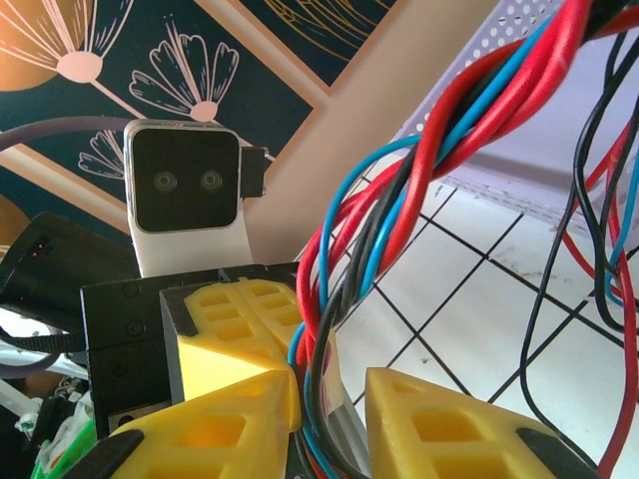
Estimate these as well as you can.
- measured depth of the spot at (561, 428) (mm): 256
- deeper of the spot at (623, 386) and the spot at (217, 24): spot at (217, 24)
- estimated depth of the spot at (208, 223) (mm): 166
